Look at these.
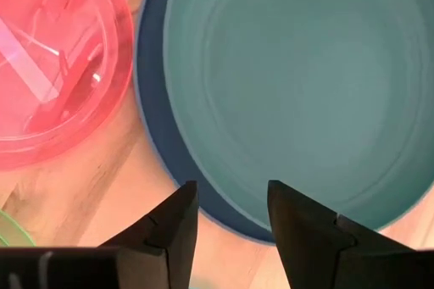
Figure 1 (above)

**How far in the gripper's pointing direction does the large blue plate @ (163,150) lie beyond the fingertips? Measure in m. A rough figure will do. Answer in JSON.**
{"result_m": 0.07}

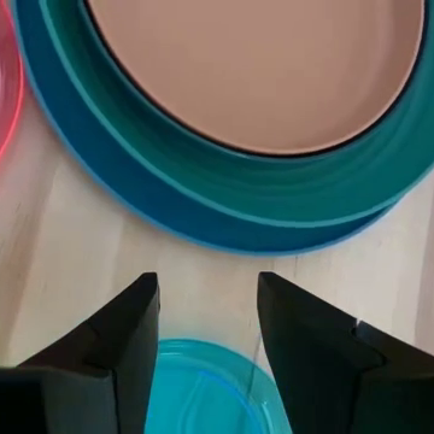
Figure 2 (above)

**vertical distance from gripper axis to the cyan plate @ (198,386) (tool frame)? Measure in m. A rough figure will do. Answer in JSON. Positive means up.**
{"up_m": -0.11}

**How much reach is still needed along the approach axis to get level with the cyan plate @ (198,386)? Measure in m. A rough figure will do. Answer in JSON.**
{"result_m": 0.07}

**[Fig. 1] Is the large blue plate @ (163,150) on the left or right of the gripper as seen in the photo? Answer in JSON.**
{"result": "left"}

